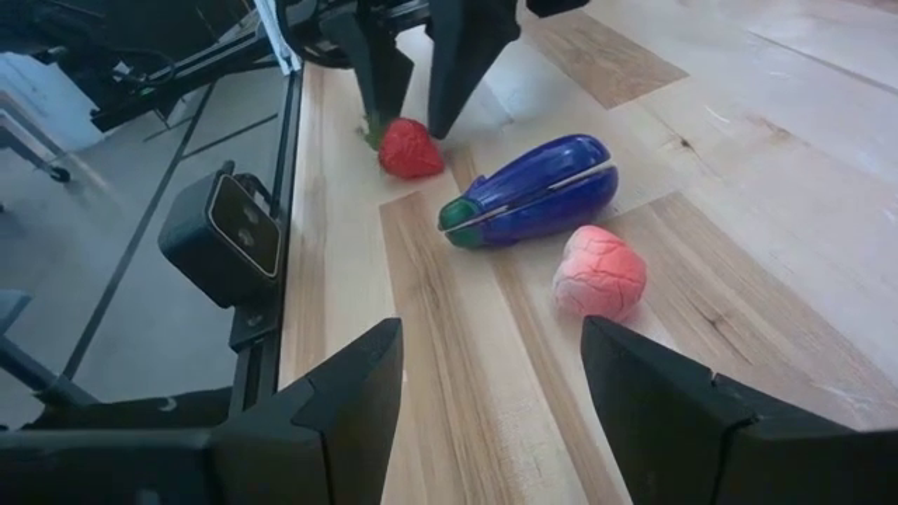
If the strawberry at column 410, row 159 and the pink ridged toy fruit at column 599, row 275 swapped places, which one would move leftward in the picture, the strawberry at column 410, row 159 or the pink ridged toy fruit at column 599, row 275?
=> The pink ridged toy fruit
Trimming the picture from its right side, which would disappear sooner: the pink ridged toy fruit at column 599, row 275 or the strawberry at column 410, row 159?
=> The pink ridged toy fruit
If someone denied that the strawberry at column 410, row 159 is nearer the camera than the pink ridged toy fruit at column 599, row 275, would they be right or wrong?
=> Right
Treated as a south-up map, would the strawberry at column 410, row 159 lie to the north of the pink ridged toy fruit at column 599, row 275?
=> No
